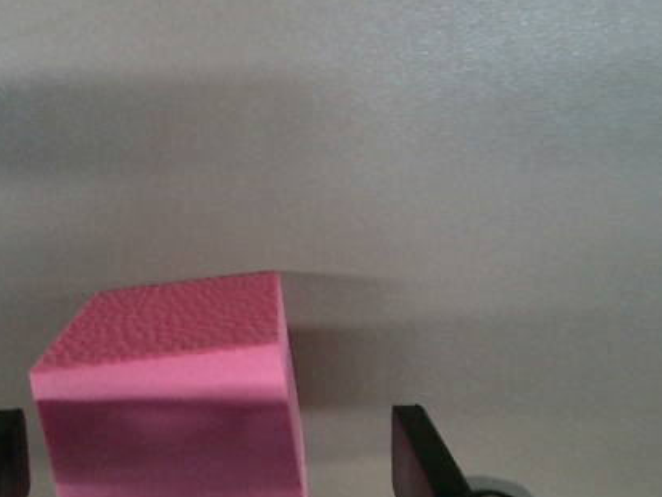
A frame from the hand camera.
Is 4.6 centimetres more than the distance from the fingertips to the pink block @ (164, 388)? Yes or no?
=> Yes.
